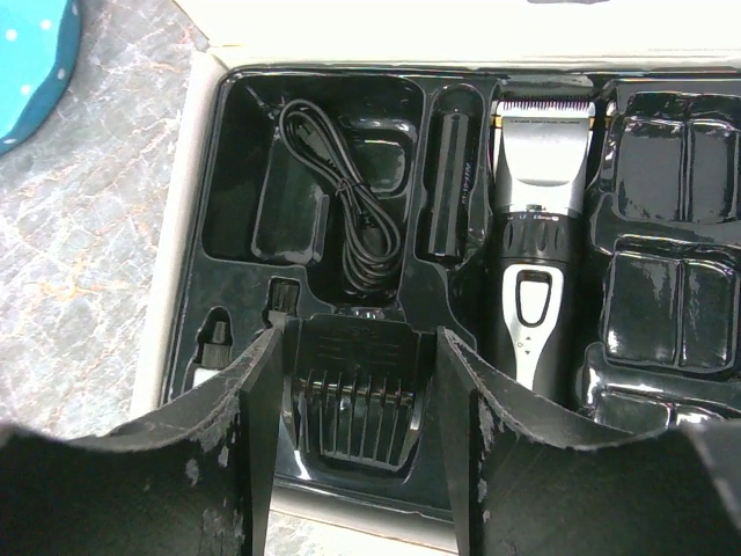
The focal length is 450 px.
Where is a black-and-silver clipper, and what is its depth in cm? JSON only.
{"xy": [541, 141], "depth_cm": 19.9}
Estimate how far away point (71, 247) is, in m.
0.30
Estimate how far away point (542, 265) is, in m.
0.19
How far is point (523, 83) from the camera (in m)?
0.20
